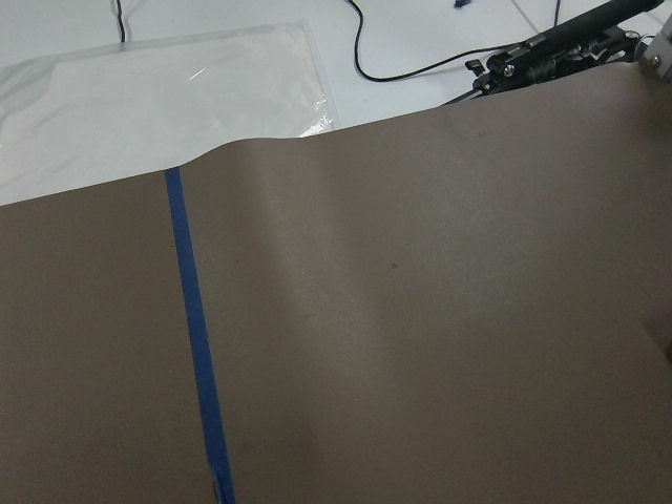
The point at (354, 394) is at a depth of 10.2 inches.
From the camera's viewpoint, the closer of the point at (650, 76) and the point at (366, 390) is the point at (366, 390).
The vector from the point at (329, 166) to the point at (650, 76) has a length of 10.2 inches.
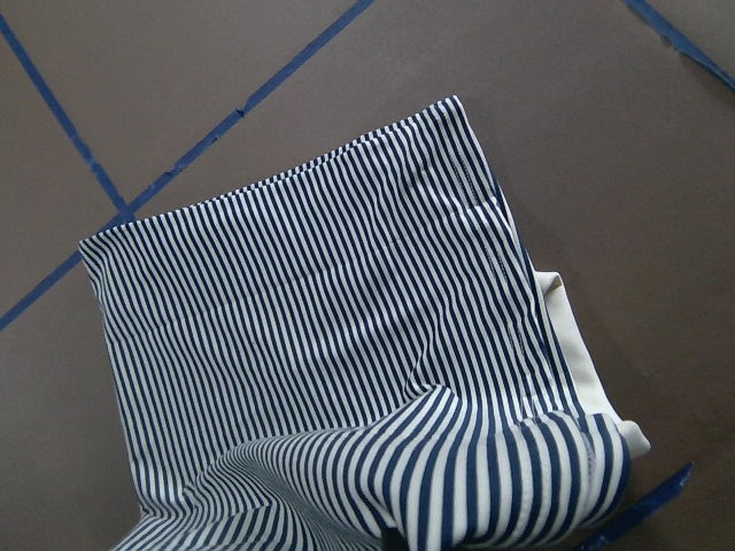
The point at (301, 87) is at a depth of 16.4 inches.
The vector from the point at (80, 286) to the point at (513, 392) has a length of 13.8 inches.
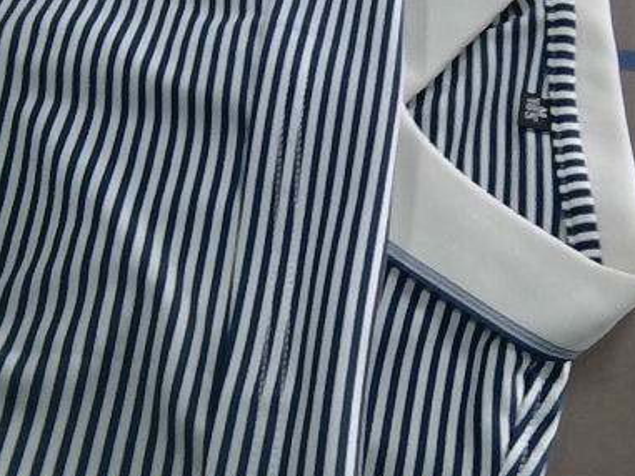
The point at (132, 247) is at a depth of 10.2 inches.
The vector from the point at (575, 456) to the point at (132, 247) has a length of 6.4 inches.
